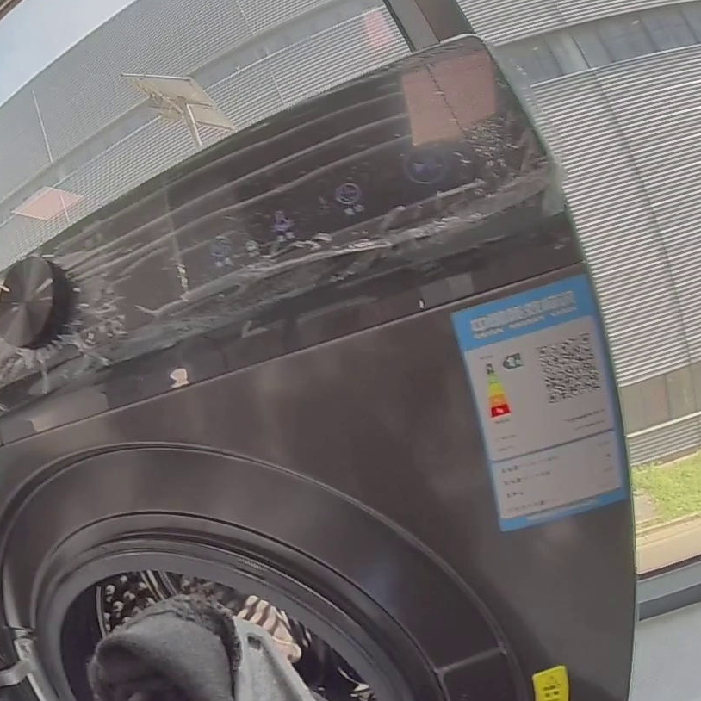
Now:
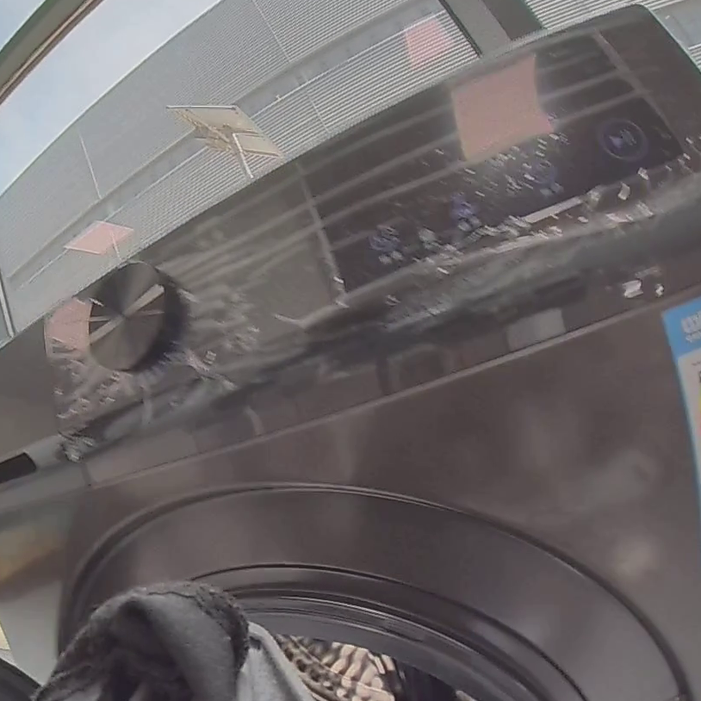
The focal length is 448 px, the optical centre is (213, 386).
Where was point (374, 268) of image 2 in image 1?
[211, 270]
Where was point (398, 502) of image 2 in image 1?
[235, 459]
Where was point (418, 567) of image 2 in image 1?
[256, 514]
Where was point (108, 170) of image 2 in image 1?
[51, 142]
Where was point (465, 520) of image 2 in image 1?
[288, 476]
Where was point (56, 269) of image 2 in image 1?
[2, 234]
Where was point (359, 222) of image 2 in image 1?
[203, 232]
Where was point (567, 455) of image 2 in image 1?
[366, 427]
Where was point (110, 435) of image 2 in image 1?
[17, 401]
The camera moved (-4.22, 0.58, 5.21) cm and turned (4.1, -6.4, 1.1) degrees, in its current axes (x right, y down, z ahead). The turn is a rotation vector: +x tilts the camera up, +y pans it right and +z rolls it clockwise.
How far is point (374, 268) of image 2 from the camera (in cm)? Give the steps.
Match in image 1: (211, 270)
Lens distortion: too large to triangulate
Depth ~ 17.5 cm
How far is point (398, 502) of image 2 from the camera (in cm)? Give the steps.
Match in image 1: (235, 459)
Lens distortion: too large to triangulate
Depth ~ 19.0 cm
